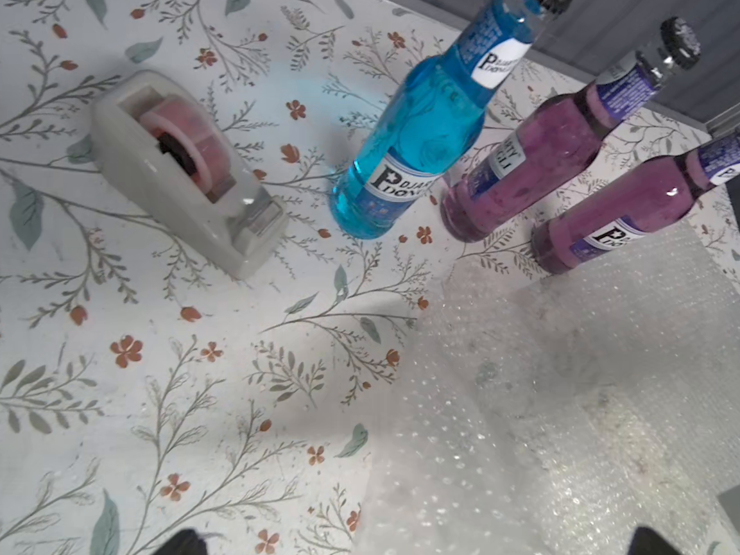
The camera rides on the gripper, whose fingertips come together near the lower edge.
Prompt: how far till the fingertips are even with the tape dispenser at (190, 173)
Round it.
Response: 20 centimetres.

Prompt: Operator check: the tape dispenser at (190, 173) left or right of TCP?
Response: Left.

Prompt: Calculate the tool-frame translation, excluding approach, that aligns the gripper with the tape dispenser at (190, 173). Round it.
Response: Left by 13 centimetres, up by 4 centimetres.

